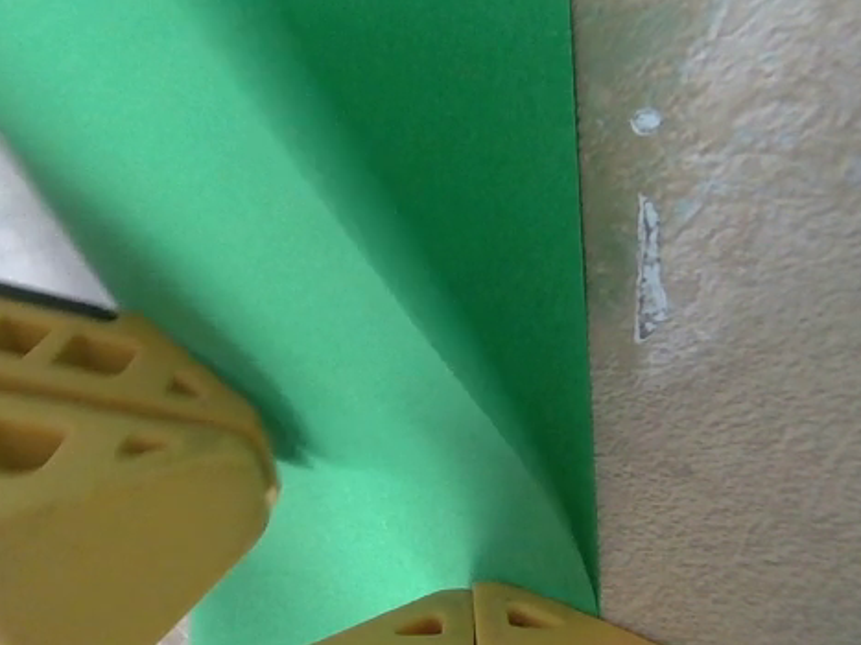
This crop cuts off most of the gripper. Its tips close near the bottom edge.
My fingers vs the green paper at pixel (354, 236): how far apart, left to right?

15 millimetres left

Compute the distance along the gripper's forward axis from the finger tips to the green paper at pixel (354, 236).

12 millimetres

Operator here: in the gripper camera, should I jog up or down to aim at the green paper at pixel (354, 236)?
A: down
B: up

B

